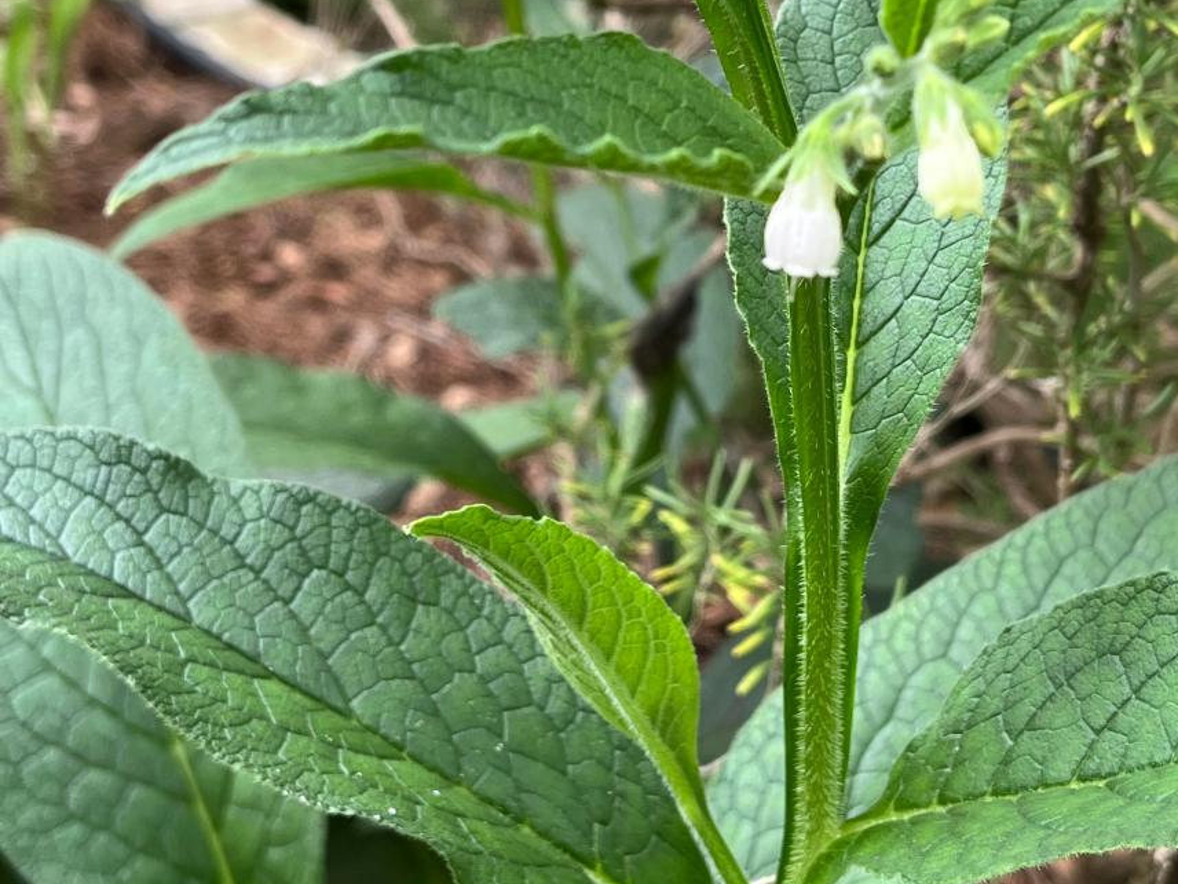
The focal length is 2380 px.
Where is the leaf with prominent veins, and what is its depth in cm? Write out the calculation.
Pixel: (496, 112)
Endpoints: (114, 192), (754, 117)
Size in the image = √((754 - 114)² + (192 - 117)²) = 644 px
Real size ≈ 11.4 cm
Distance from the camera = focal length × real size / size in the image = 2380 × 11.4 / 644 = 42.1 cm
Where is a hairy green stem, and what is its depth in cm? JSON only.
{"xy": [811, 402], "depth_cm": 48.4}
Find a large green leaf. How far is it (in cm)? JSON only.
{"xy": [886, 216], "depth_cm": 54.3}
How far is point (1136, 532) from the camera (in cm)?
59.5
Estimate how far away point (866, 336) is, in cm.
53.3
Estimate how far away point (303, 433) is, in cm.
85.9
